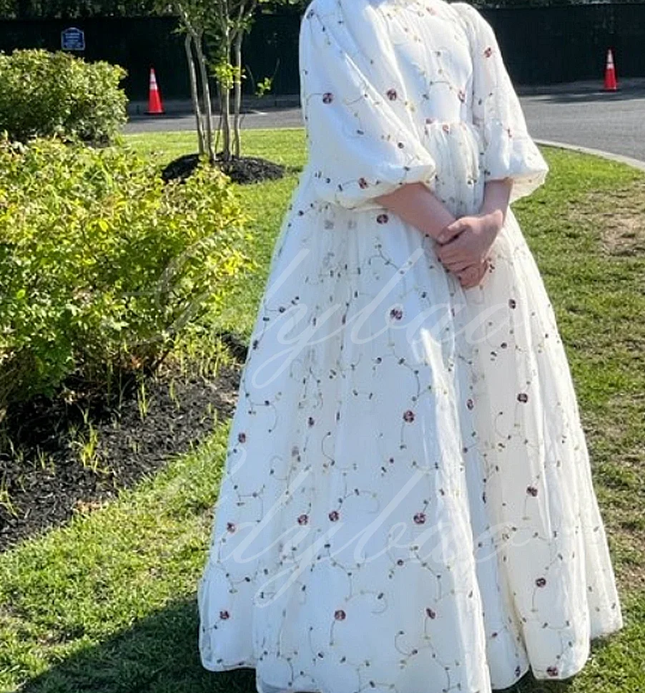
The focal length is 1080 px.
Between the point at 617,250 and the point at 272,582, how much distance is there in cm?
486

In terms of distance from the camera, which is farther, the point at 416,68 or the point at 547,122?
the point at 547,122

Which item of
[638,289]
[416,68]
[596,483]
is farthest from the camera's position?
[638,289]

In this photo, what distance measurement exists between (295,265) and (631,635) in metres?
1.42

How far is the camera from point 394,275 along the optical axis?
253 cm

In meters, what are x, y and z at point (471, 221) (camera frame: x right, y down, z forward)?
(0.35, -0.29, 2.54)

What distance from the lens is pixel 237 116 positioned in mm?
11173

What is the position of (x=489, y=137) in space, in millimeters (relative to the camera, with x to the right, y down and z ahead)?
(408, -509, 2647)

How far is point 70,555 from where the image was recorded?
364cm

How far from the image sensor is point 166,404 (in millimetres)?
4869

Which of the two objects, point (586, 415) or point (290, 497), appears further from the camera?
point (586, 415)

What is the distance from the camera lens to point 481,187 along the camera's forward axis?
2.65 m

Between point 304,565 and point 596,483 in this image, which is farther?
point 596,483

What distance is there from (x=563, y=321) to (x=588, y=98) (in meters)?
15.9

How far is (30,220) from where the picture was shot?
171 inches

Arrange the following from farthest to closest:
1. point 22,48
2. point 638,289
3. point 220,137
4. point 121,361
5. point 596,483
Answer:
point 22,48 → point 220,137 → point 638,289 → point 121,361 → point 596,483

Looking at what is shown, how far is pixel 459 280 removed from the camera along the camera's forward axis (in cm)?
258

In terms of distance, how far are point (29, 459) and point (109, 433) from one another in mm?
363

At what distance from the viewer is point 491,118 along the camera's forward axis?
8.73ft

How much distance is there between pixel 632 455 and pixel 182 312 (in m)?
2.08

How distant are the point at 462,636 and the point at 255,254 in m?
5.22

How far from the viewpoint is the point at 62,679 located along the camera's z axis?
2952 millimetres

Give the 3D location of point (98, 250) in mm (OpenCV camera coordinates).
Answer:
(-933, -397, 4510)
